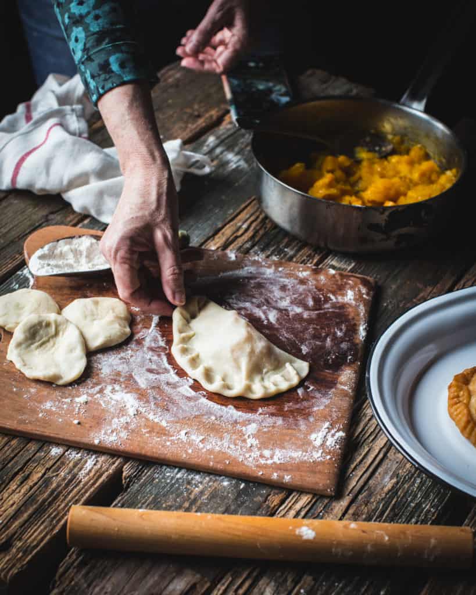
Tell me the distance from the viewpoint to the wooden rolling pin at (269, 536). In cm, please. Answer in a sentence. The z-distance from the camera to the wooden rolling pin at (269, 536) is 71.5 cm.
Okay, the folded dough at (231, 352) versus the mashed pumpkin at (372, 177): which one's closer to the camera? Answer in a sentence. Measured from the camera, the closer of the folded dough at (231, 352) and the mashed pumpkin at (372, 177) is the folded dough.
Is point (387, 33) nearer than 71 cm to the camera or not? No
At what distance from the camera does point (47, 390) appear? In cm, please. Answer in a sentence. In camera coordinates, point (47, 390) has a depth of 84.6 cm.
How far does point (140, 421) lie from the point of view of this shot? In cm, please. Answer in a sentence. The depth of point (140, 421) is 82.1 cm.
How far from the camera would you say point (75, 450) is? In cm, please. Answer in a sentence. Looking through the camera, point (75, 450) is about 80.6 cm away.
